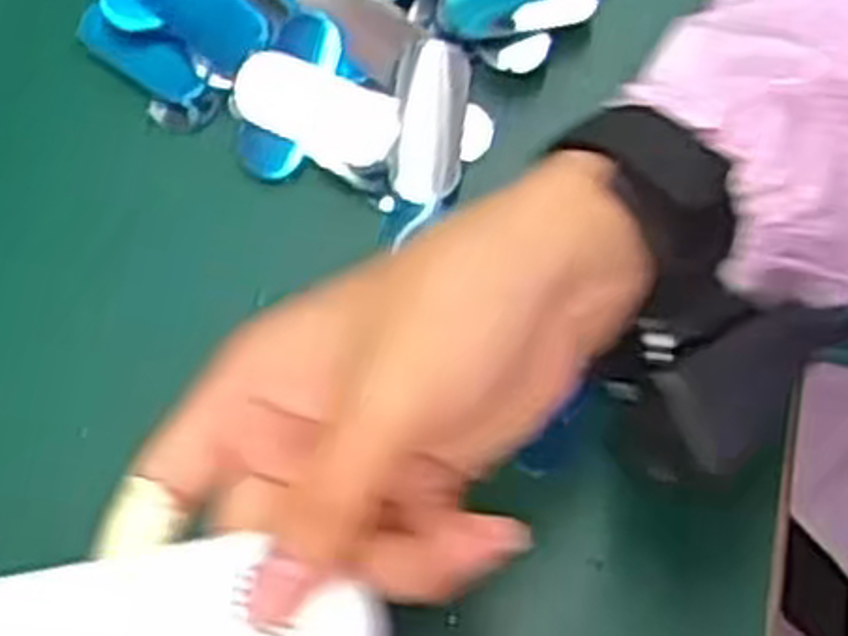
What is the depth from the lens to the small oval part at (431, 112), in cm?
48.6
